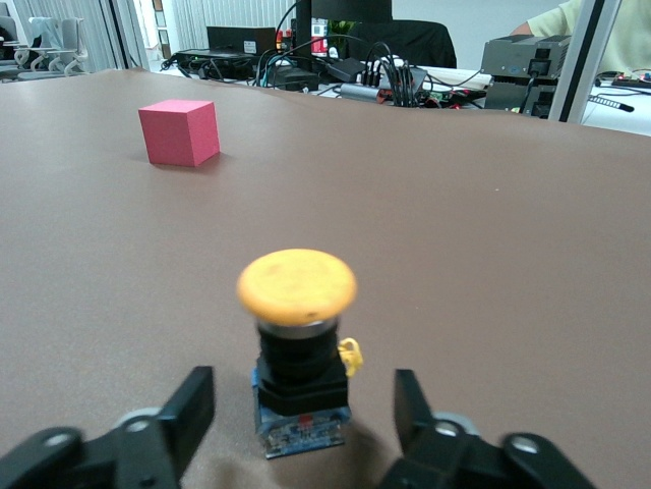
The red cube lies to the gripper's left.
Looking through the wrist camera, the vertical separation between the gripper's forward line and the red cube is 16.7 centimeters up.
